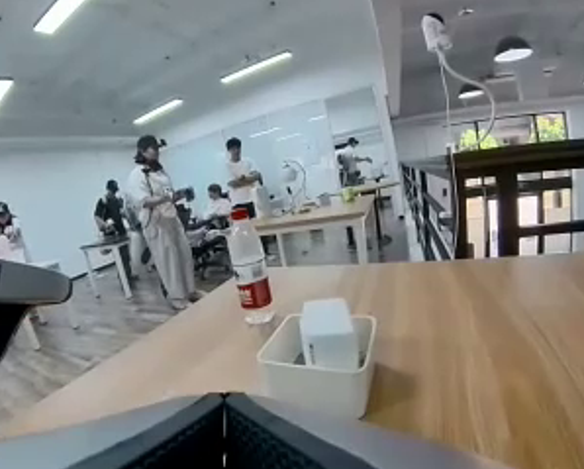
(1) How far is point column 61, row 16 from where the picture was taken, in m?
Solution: Close to 1.625 meters.
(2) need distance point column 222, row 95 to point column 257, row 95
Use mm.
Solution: Straight line: 708 millimeters.
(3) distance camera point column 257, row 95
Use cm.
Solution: Approximately 516.6 centimeters.
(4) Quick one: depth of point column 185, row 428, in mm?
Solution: Maybe 75 millimeters.
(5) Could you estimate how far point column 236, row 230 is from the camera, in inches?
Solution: Maybe 21.2 inches.
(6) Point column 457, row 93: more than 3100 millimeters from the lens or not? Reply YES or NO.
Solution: YES
